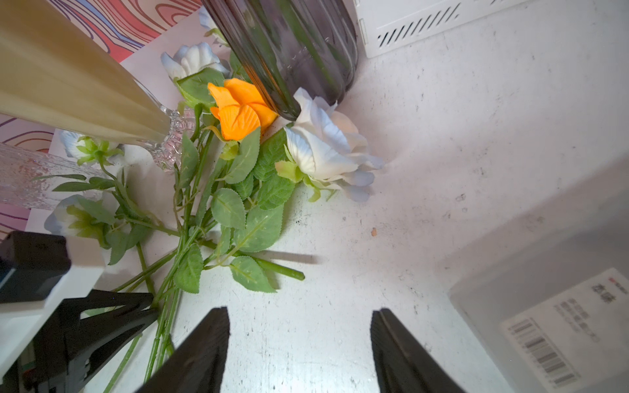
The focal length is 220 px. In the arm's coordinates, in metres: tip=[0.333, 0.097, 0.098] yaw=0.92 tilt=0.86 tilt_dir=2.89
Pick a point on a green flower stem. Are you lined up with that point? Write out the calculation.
Green flower stem: at (123, 366)
Spot straight below the gripper: (353, 298)
Offset right in the picture: about -0.287 m
Offset up in the picture: about -0.085 m
Picture right, in the arm's axes = (cos(yaw), sin(yaw)) = (cos(0.92), sin(0.92)) = (0.606, 0.796)
Picture up, in the arm's axes = (-sin(yaw), cos(yaw)) = (-0.796, 0.606)
Move = offset right * picture right + offset up * picture up = -0.287 * (0.606, 0.796) + (-0.085) * (-0.796, 0.606) = (-0.106, -0.280) m
New position = tip + move = (0.333, 0.097) + (-0.106, -0.280) = (0.227, -0.183) m
Distance to move = sqrt((-0.106)^2 + (-0.280)^2) = 0.299 m
Lined up (within 0.02 m)? 0.299 >= 0.02, so no
